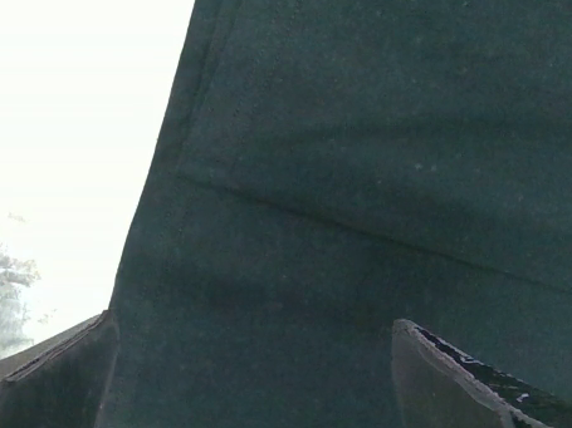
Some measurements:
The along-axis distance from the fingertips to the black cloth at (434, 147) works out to 10.0 centimetres.
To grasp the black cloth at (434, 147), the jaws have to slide right.
